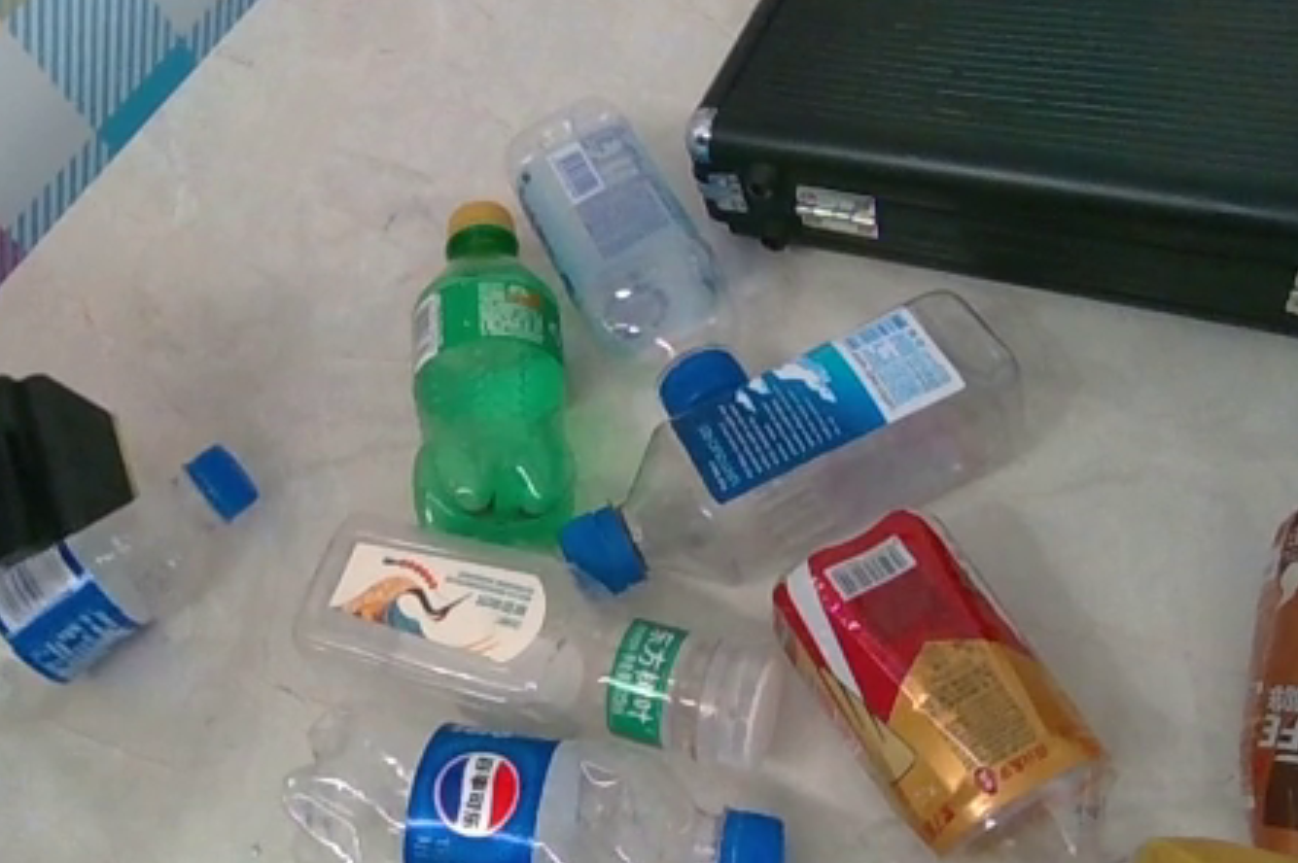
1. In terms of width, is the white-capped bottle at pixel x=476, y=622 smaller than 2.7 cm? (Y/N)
N.
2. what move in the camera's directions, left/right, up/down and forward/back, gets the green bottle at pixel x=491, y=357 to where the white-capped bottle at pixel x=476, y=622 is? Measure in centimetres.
0.3 cm to the left, 9.3 cm down, 5.8 cm back.
